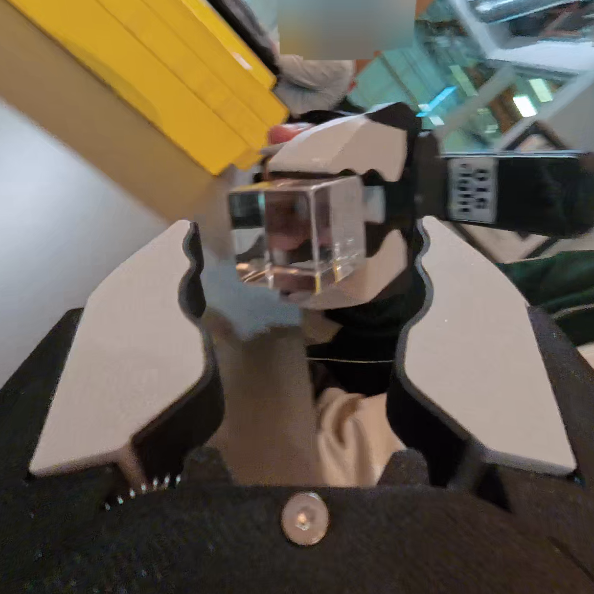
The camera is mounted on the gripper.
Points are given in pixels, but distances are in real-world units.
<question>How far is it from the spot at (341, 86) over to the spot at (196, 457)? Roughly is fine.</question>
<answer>About 222cm</answer>
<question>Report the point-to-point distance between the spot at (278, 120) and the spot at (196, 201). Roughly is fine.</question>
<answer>About 11cm</answer>
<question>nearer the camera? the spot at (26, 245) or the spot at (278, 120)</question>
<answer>The spot at (26, 245)</answer>
